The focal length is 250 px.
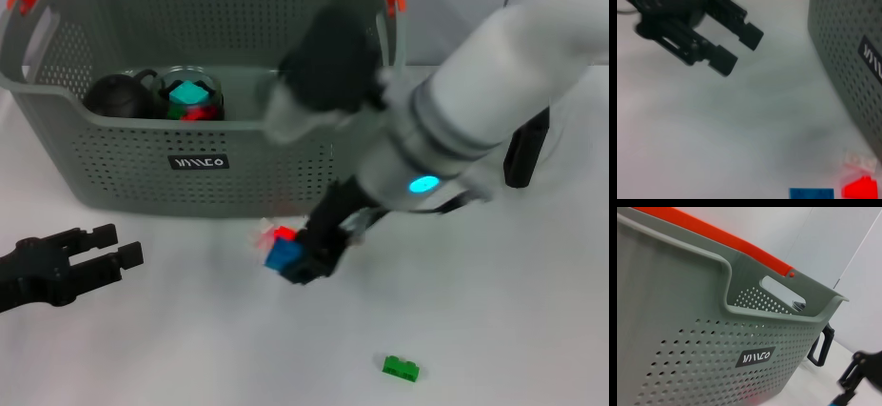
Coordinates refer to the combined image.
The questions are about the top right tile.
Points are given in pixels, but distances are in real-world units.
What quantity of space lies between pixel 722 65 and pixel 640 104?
210mm

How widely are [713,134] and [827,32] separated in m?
0.177

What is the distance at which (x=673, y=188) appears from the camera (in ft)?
0.945

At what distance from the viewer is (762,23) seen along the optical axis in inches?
14.84

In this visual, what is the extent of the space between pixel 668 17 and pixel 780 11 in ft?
0.830

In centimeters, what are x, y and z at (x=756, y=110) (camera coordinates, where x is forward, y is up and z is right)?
(31.9, -1.2, 0.6)

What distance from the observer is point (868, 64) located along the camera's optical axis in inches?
8.56

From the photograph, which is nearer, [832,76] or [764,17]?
[832,76]

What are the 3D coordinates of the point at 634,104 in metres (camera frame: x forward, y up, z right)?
(0.338, -0.005, -0.157)

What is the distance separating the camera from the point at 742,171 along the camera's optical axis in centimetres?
28.9

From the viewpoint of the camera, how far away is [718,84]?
340 mm

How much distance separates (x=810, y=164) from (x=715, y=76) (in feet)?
0.552

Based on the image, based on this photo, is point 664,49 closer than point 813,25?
No

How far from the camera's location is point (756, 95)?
0.328m

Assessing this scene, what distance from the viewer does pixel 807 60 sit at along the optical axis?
0.343 m

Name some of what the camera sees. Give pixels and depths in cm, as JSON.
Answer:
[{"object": "small red wedge-shaped block", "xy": [861, 188], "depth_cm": 26.1}]

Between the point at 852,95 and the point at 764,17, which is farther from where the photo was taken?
the point at 764,17

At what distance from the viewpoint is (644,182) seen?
29.4cm
